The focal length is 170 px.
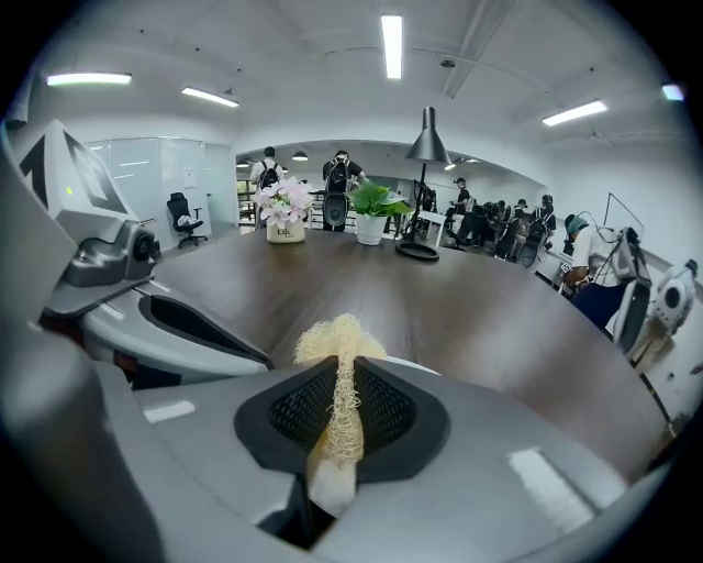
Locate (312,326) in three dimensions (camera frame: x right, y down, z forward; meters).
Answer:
(-0.044, 0.057, 0.192)

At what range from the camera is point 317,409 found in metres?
0.081

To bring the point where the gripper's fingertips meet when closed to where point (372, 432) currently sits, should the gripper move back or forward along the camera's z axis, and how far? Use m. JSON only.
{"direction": "back", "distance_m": 0.029}

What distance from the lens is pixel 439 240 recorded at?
10.541 feet

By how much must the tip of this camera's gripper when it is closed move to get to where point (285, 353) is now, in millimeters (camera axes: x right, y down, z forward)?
(-58, 22, 46)

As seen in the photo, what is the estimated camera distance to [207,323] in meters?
0.095

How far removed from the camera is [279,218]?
398 millimetres

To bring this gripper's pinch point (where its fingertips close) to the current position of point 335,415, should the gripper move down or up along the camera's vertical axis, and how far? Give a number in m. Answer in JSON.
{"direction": "down", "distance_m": 0.041}

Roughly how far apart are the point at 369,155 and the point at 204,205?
413.8 centimetres

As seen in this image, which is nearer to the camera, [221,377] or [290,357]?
[221,377]

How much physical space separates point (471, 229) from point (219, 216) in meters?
5.888

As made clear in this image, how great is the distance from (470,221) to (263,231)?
360.6 centimetres

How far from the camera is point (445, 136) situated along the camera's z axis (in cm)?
241.0

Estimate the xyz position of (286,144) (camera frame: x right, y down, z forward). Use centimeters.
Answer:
(-145.7, -306.8, 307.8)

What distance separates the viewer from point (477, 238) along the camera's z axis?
293.0cm

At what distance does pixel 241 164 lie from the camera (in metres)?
3.638

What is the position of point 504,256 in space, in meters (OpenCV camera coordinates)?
(3.436, -0.478, 2.888)

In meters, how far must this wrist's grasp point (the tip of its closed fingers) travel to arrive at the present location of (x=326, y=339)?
0.021

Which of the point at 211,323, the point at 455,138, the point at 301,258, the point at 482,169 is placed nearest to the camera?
the point at 211,323

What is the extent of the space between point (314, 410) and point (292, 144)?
14.848 feet

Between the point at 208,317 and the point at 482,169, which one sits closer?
the point at 208,317

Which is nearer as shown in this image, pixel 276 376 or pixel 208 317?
pixel 276 376

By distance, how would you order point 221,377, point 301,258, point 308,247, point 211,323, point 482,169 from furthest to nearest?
point 482,169 > point 308,247 > point 301,258 > point 211,323 > point 221,377

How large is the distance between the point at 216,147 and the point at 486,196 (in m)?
6.702

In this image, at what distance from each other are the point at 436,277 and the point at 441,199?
431.2 centimetres

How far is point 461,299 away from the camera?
270mm

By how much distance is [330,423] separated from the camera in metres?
0.093
